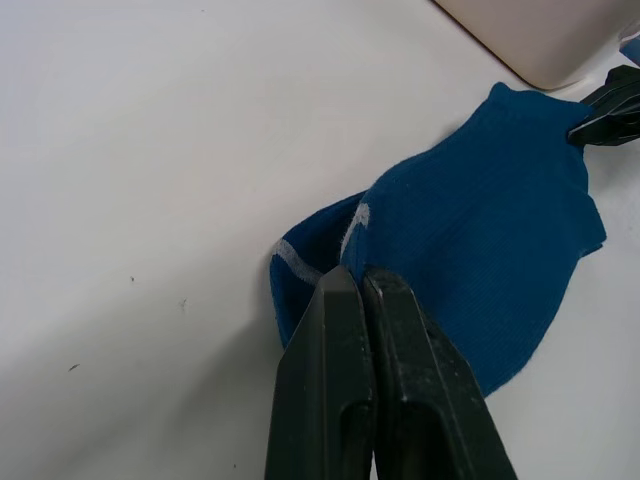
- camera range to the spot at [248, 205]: 6.4in.
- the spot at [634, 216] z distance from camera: 11.0in.
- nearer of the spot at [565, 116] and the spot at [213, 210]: The spot at [213, 210].
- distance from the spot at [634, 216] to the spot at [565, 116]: 4.8in.
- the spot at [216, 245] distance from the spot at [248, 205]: 1.0in.
